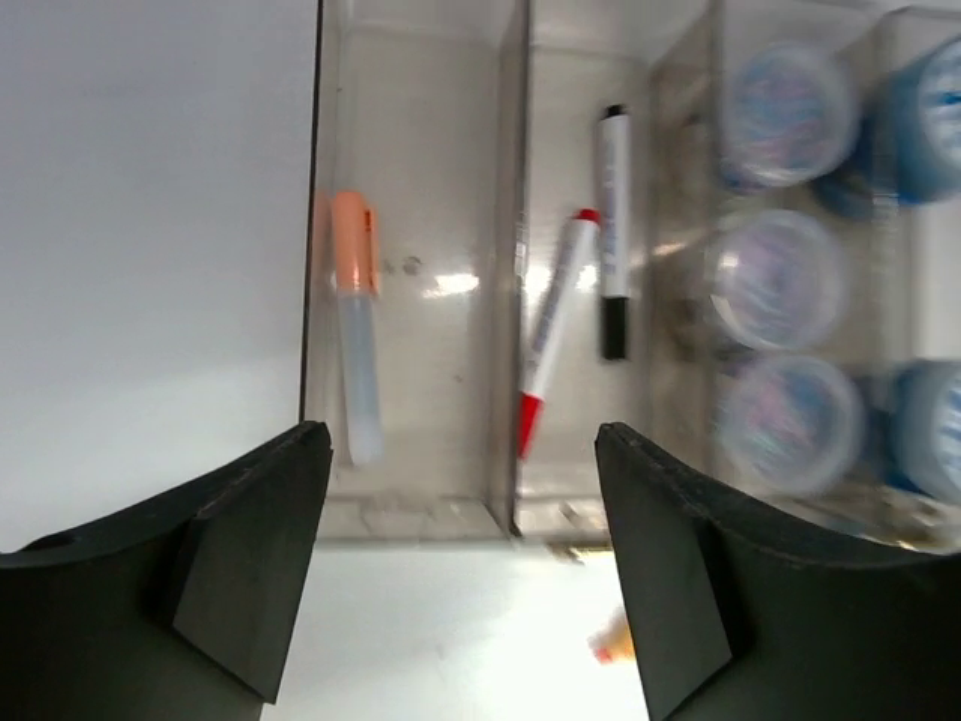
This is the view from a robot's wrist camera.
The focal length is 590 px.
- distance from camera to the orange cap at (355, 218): 25.7 centimeters.
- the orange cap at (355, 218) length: 4.4 centimeters.
